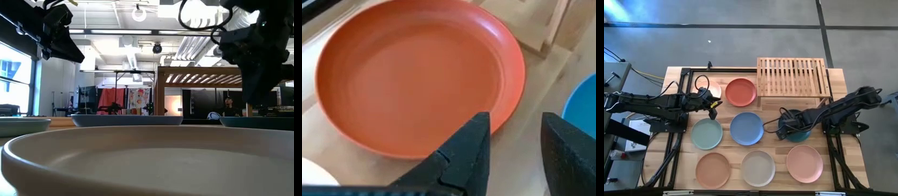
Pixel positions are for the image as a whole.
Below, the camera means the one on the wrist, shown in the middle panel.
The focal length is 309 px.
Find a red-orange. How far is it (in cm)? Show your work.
Pixel: (413, 75)
Edges: (322, 109), (515, 38)
Apparent size = √((515 − 322)² + (109 − 38)²) = 206 px
Actual size ≈ 19.4 cm
Depth = focal length × actual size / apparent size = 309 × 19.4 / 206 = 29.1 cm
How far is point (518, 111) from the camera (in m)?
0.313
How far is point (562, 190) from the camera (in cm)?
8.4
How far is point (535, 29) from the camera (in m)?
0.390
